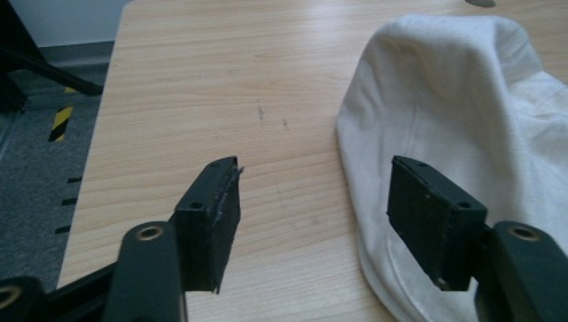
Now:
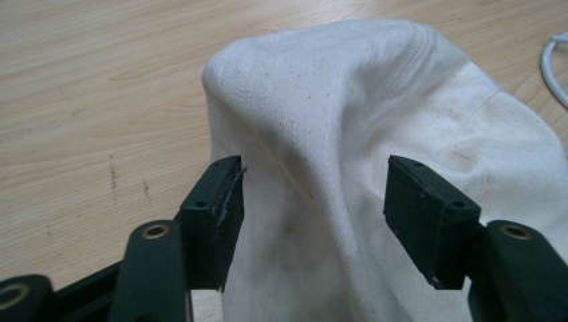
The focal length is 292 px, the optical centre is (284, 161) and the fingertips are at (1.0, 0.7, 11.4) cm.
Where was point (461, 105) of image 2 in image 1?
[537, 92]
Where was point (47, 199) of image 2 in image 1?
[213, 117]
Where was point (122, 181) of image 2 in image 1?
[267, 116]
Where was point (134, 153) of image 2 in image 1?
[275, 102]
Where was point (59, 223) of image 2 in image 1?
[223, 132]
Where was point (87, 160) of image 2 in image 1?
[241, 100]
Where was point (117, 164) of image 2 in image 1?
[262, 106]
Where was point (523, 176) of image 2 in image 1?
out of view
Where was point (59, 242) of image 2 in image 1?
[224, 143]
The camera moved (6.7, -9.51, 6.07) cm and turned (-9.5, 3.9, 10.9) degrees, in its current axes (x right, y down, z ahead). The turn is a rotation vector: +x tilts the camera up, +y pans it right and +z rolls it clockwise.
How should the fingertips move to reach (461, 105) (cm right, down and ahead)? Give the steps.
In image 1: (537, 92)
Lens distortion: small
Corrected for the turn = (537, 92) rotated by (9.5, -3.9, -10.9) degrees = (498, -3)
Disparity in y = -3 - 105 = -108 px
Pixels from centre = -3 - 161 = -164 px
Depth = (focal length * move down - pixels from centre * move ahead) / disparity = (292 * (-9.51) - (-164) * 6.07) / (-108) = (-2776.92 - (-995.48)) / (-108) = -1781.44 / (-108) = 16.5 cm
Right of the camera = (x - centre x) * depth / focal length = (461 - 284) * 16.5 / 292 = 10.0 cm
Down from the camera = (y - centre y) * depth / focal length = (105 - 161) * 16.5 / 292 = -3.2 cm
Offset = (right, down, depth) - fingertips = (10.0, -3.2, 16.5) - (1.0, 0.7, 11.4) = (9.0, -3.9, 5.1) cm
Would closing now pinch that exact spot? no
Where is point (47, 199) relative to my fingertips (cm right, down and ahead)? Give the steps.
In image 1: (213, 117)
Lens distortion: small
Corrected for the turn = (213, 117) rotated by (9.5, -3.9, -10.9) degrees = (176, 82)
Disparity in x = 176 - 47 = 129 px
Pixels from centre = 176 - 284 = -108 px
Depth = (focal length * move right - pixels from centre * move ahead) / disparity = (292 * 6.7 - (-108) * 6.07) / 129 = (1956.4 - (-655.56)) / 129 = 2611.96 / 129 = 20.2 cm
Right of the camera ~ -16.6 cm
Down from the camera ~ 2.7 cm
Offset = (right, down, depth) - fingertips = (-16.6, 2.7, 20.2) - (1.0, 0.7, 11.4) = (-17.6, 2.0, 8.8) cm
Would closing now pinch that exact spot? no
